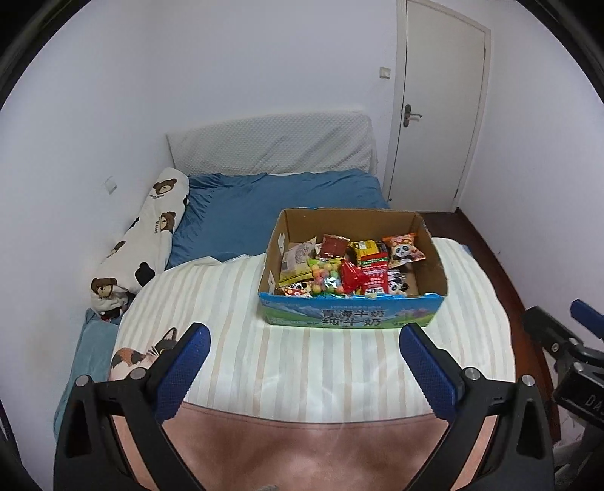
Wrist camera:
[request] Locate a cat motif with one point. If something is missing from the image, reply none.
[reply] column 138, row 358
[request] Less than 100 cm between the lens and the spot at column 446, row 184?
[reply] no
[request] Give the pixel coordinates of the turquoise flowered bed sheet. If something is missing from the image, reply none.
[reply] none
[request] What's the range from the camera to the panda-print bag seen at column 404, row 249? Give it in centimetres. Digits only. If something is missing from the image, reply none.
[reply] 47.6
